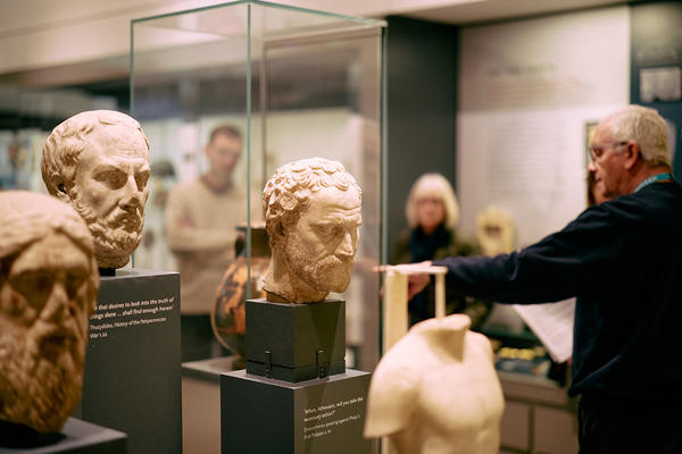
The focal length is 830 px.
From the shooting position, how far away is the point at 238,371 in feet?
9.02

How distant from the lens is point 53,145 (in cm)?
261

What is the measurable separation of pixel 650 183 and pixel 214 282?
69.5 inches

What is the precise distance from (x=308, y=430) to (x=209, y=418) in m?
0.59

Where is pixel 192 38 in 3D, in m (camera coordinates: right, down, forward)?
(-0.61, -0.78, 3.42)

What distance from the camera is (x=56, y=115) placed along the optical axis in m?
6.91

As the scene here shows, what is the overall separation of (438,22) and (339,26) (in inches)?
104

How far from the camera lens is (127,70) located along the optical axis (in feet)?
21.1

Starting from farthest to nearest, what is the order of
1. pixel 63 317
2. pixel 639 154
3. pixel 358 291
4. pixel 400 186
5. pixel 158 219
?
1. pixel 400 186
2. pixel 358 291
3. pixel 158 219
4. pixel 639 154
5. pixel 63 317

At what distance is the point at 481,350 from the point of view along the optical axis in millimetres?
2145

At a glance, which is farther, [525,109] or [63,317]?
[525,109]

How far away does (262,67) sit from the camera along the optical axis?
3.27 meters

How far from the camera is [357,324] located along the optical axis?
17.6ft

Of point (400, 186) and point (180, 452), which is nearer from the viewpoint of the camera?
point (180, 452)

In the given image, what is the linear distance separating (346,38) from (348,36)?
1.4 inches

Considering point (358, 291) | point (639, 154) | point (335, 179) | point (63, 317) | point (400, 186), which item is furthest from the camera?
point (400, 186)

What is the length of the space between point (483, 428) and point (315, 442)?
27.8 inches

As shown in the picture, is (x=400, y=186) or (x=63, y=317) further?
(x=400, y=186)

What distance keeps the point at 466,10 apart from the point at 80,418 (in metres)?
3.80

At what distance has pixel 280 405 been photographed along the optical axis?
2.54 m

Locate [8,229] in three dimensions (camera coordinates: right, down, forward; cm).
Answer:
(-71, 1, 177)

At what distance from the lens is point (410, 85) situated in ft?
18.9

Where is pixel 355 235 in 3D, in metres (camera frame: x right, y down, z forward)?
(0.04, 0.03, 2.58)
